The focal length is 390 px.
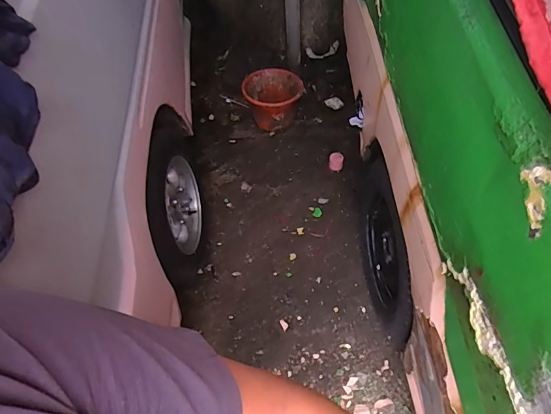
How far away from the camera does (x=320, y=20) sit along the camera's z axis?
5.958 ft

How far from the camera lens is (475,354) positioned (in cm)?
57.0

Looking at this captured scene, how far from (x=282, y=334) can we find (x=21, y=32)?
109.3 cm

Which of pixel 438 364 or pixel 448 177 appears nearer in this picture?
pixel 448 177

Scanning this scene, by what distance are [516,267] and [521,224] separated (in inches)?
2.09

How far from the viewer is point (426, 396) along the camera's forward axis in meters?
0.831

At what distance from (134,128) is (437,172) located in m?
0.691

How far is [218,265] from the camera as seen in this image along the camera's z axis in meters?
1.500

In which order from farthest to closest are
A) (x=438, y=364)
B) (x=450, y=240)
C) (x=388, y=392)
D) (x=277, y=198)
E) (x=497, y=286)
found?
(x=277, y=198) → (x=388, y=392) → (x=438, y=364) → (x=450, y=240) → (x=497, y=286)

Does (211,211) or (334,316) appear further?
(211,211)

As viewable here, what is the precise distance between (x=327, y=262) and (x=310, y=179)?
0.383m

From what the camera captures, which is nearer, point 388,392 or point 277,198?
point 388,392

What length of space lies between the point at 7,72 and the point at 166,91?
62.7cm

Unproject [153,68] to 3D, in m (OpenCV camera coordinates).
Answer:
(-0.312, -0.356, 1.039)

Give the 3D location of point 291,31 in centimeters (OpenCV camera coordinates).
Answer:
(7.8, -81.7, 182.7)

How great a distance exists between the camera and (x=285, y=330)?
4.440ft

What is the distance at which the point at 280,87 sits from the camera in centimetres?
179.9

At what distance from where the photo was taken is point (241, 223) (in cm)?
157.4

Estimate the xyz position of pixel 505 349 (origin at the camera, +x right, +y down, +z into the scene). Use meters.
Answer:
(0.297, 0.184, 0.488)

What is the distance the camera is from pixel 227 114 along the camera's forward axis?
1.830 m

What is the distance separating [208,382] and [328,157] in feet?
4.710

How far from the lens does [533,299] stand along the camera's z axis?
1.405 ft

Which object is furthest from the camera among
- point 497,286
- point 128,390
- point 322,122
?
point 322,122
